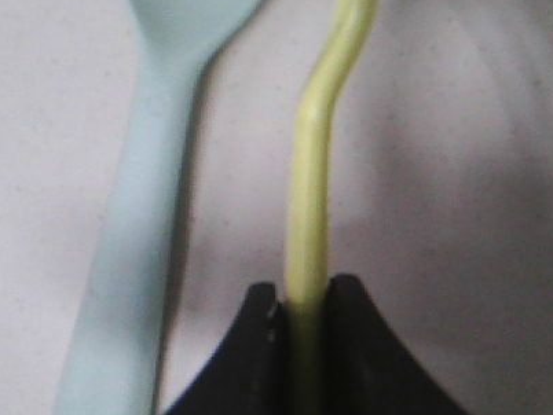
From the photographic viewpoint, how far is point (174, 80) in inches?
5.37

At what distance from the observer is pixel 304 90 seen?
12.0cm

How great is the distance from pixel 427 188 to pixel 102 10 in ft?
0.255

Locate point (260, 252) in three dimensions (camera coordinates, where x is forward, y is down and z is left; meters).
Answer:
(0.143, 0.009, 0.003)

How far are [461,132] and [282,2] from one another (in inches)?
1.74

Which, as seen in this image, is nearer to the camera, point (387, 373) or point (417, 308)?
point (387, 373)

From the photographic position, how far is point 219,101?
137 mm

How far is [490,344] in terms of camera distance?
136mm

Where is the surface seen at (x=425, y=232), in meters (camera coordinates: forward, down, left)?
(0.137, 0.005, -0.030)

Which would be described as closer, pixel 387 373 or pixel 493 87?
pixel 387 373

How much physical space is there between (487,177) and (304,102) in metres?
0.043

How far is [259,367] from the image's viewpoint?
87mm

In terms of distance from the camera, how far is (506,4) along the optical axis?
0.422 feet

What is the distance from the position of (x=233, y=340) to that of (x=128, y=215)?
0.054m

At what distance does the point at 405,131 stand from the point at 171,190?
49 millimetres

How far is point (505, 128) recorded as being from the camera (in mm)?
132

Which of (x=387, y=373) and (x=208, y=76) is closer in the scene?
(x=387, y=373)

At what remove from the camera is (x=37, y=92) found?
0.148 metres

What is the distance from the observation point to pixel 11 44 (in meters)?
0.148

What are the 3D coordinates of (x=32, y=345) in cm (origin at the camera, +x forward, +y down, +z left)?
(15.4, 3.0, 5.3)

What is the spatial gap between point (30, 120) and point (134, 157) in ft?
0.088
